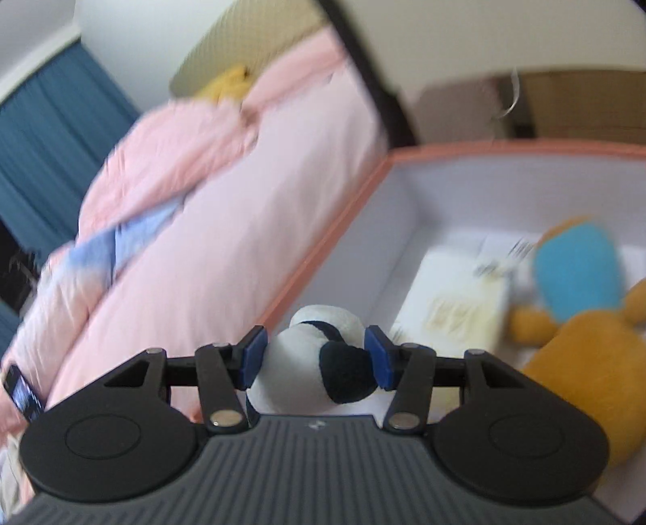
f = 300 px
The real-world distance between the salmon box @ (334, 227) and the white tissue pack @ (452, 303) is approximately 12.9 cm.
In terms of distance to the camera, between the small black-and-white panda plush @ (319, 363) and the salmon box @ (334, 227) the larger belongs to the salmon box.
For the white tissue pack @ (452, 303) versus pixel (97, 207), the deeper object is pixel (97, 207).
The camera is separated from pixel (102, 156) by 214.2 cm.
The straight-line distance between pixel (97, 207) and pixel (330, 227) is 100.2 cm.
